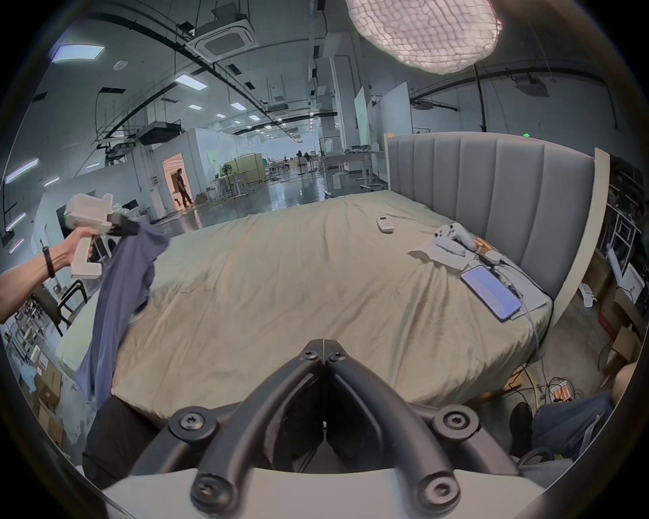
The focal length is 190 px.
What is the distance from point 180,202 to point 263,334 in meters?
8.205

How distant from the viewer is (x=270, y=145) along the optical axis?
6.235m

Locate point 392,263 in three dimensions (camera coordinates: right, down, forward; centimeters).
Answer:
(18.0, 1.1, 49.1)

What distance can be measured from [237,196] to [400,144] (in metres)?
5.497

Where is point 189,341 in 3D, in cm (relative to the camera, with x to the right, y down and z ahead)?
(-30.5, 18.5, 33.8)

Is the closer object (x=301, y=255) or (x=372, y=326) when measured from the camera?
(x=372, y=326)

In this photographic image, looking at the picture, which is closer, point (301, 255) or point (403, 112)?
point (301, 255)

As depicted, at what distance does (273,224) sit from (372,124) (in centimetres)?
377.8

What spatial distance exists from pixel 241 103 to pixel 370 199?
25.383 ft

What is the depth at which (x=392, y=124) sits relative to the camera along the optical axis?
2618mm

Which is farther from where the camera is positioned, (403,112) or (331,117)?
(331,117)

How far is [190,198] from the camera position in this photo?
594.8cm

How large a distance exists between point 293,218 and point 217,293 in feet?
1.840

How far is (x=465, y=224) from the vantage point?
0.580 meters

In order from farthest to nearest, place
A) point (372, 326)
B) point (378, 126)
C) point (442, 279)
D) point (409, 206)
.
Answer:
1. point (378, 126)
2. point (409, 206)
3. point (442, 279)
4. point (372, 326)

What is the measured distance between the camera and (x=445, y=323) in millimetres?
303

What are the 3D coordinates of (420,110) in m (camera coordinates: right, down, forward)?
(4.132, -6.445, 5.943)

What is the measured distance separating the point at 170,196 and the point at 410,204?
26.877ft

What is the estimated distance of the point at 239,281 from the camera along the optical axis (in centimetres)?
52.0

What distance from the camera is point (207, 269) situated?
0.611m

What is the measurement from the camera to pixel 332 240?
0.658 metres

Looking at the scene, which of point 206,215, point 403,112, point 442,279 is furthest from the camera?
point 206,215

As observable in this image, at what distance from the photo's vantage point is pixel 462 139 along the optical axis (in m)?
0.465
